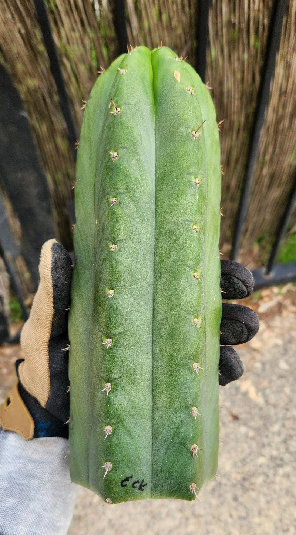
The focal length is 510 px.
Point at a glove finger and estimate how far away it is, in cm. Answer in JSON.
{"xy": [47, 323], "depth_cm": 29.6}
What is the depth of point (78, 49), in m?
0.345
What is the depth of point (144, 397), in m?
0.256
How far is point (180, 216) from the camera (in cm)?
24.8
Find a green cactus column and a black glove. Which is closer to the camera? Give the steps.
Green cactus column: pixel (146, 284), depth ~ 25.4 cm
Black glove: pixel (235, 319), depth ~ 31.2 cm
Comparison: 25.4 < 31.2
Closer to the camera: green cactus column
